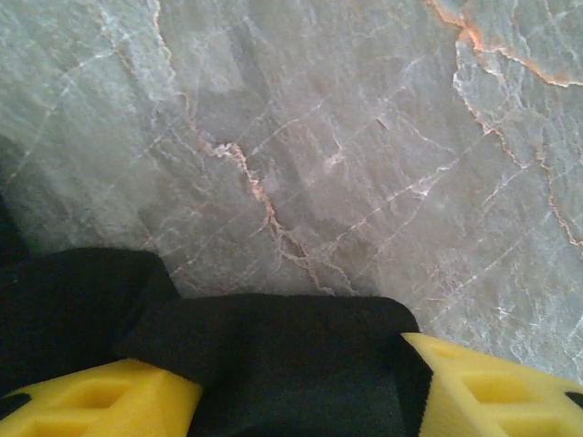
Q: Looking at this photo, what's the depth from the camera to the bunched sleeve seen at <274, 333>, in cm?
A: about 8.2 cm
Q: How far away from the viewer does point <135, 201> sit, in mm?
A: about 82 mm
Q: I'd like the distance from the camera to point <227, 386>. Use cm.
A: about 8.0 cm
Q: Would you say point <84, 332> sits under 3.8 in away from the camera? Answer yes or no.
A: yes
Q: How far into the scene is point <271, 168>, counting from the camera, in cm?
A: about 8.7 cm
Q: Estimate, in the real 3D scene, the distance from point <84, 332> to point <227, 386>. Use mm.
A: about 32 mm
